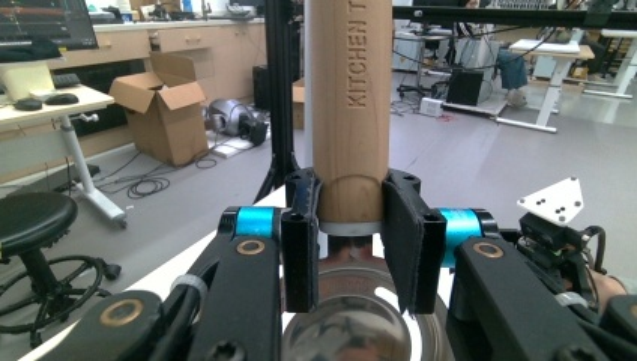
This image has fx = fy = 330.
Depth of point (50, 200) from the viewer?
1.03 m
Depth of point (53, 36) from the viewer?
1.37 m
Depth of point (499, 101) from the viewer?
3.57 m
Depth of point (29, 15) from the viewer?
1.29 m
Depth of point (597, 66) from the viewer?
4.26 m
